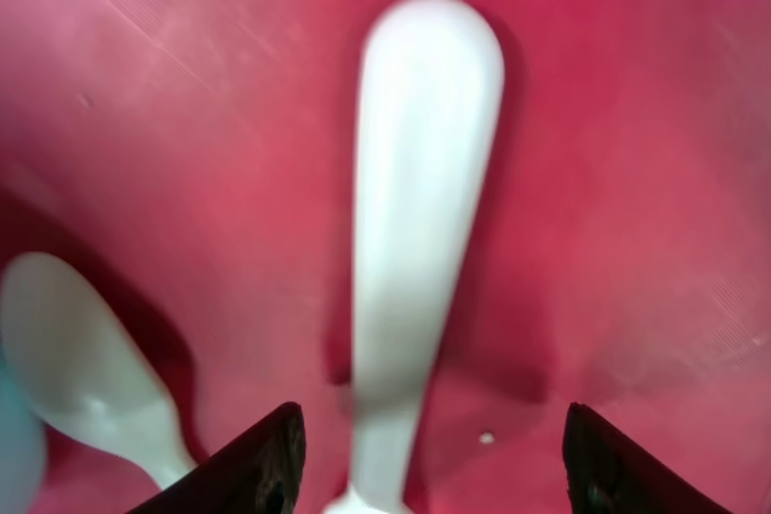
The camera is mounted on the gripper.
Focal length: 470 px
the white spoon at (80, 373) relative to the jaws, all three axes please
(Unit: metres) left 0.079 meters, then up 0.005 meters, then forward 0.010 meters
